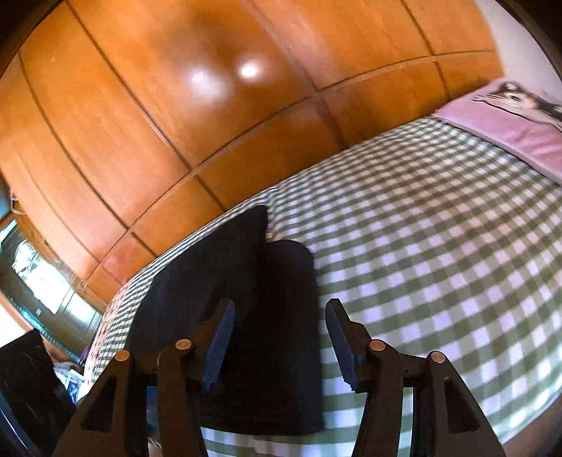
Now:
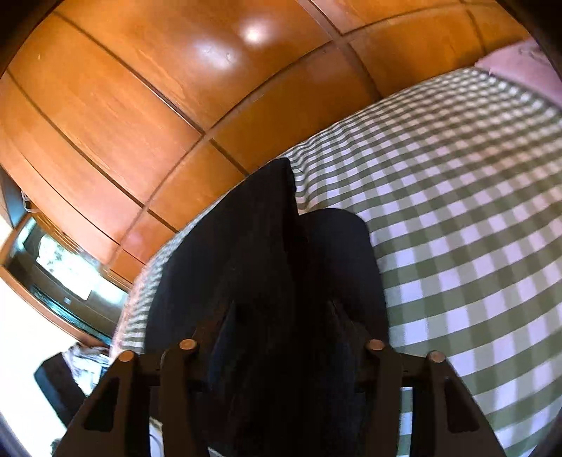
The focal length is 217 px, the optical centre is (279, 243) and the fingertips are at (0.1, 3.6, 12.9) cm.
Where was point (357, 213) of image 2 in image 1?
[307, 246]
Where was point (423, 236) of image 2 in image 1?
[353, 261]
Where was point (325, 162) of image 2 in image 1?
[290, 206]
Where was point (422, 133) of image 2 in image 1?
[370, 182]
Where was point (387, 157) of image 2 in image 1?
[338, 203]
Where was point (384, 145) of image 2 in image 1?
[337, 193]
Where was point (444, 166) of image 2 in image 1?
[379, 210]
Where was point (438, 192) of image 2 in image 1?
[370, 230]
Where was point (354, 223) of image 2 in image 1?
[304, 252]
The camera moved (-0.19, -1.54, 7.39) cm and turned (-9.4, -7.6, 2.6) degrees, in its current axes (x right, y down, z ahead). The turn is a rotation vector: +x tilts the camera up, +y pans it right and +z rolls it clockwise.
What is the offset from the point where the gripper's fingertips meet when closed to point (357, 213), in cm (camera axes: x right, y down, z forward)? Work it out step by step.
In image 1: (307, 246)
Lens distortion: too large to triangulate
Estimated depth ≈ 20.5 cm
Right of the camera ≈ 7.7 cm
Down from the camera ≈ -3.0 cm
From the fingertips = (right, down, depth) - fingertips = (7.7, -3.0, 20.5) - (0.1, 3.6, 12.9) = (7.6, -6.6, 7.6) cm
Would closing now pinch that exact spot? no
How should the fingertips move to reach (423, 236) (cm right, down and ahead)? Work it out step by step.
In image 1: (353, 261)
Lens distortion: too large to triangulate
Estimated depth ≈ 14.3 cm
Right of the camera ≈ 11.3 cm
Down from the camera ≈ -0.5 cm
From the fingertips = (right, down, depth) - fingertips = (11.3, -0.5, 14.3) - (0.1, 3.6, 12.9) = (11.2, -4.1, 1.4) cm
Would closing now pinch that exact spot? no
